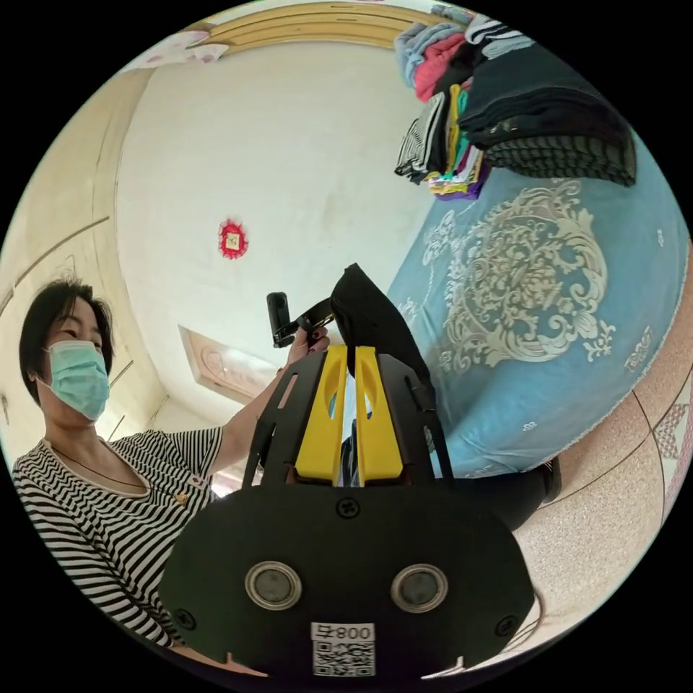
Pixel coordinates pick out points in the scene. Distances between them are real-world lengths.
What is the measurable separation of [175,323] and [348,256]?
6.350 ft

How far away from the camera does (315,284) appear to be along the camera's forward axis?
1.22 meters

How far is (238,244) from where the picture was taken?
111.1 centimetres

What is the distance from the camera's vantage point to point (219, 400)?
244.3 centimetres

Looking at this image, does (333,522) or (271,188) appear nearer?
(333,522)

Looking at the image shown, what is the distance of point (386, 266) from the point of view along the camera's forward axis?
1.09 metres

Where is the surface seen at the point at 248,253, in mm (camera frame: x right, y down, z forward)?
(-663, -645, 1146)

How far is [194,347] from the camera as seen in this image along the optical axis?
1936 mm

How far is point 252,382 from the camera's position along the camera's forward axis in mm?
2130

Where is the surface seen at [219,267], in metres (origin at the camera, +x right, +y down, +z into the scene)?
(-0.955, -0.618, 1.229)

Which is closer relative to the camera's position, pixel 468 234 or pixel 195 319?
pixel 468 234

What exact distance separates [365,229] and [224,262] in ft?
3.30

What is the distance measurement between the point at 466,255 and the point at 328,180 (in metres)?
0.88

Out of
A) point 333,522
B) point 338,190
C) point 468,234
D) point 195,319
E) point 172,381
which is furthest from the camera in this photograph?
point 172,381

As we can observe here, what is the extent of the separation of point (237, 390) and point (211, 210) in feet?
6.67

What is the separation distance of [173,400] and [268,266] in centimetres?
343.8

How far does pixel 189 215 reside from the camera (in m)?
0.99

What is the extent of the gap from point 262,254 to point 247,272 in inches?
7.22

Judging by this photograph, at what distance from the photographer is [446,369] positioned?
357 mm

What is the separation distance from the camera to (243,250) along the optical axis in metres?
1.13

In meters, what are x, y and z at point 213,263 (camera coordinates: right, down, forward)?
(-1.006, -0.655, 1.214)

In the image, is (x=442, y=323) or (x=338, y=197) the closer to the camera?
(x=442, y=323)

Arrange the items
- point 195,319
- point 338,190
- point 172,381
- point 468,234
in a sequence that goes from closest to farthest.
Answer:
1. point 468,234
2. point 338,190
3. point 195,319
4. point 172,381
